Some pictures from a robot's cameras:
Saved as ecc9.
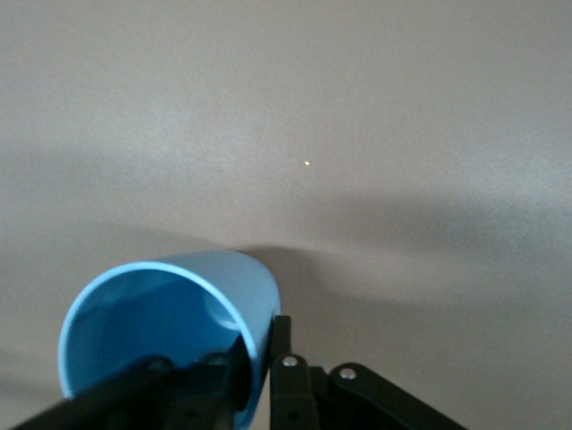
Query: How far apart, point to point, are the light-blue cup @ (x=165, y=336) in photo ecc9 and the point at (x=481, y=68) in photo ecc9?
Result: Around 23.4 cm.
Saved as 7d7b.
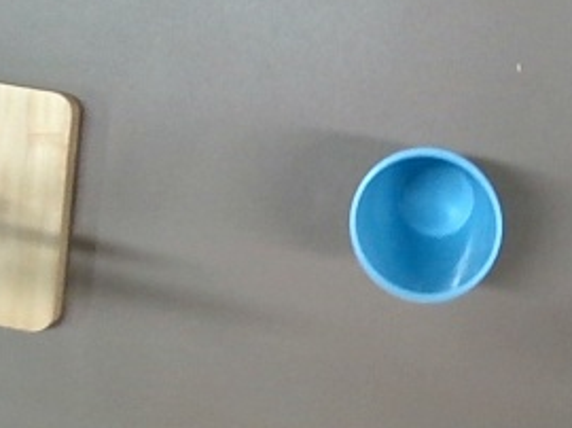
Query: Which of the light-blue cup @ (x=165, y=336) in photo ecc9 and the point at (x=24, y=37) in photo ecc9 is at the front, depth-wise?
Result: The light-blue cup @ (x=165, y=336) in photo ecc9 is closest.
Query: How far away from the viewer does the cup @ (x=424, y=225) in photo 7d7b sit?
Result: 51.7 cm from the camera.
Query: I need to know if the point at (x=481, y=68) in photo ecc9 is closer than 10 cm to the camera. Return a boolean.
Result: False
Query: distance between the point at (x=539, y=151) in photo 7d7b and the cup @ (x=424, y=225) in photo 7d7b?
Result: I get 8.6 cm.
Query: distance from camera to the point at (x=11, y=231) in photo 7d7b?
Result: Approximately 57.2 cm.
